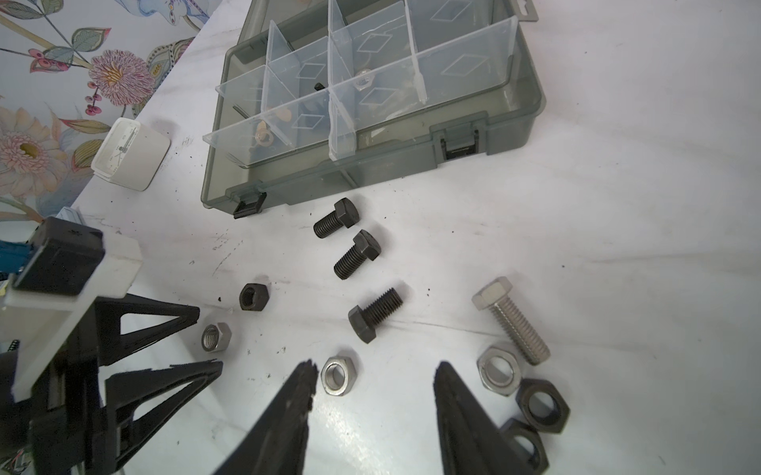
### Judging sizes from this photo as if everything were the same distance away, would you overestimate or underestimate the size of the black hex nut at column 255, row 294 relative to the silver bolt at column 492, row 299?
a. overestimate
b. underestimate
b.

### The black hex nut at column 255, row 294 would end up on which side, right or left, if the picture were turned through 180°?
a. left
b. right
b.

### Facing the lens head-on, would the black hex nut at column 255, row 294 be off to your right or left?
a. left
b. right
b.

